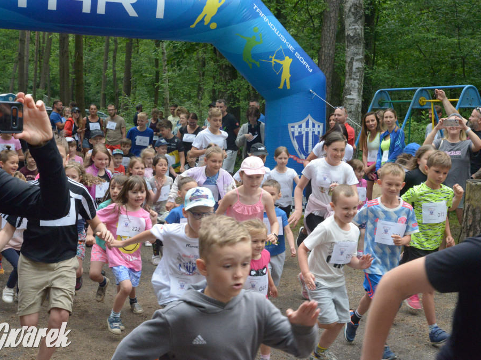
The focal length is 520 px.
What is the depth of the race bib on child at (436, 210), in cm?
554.7
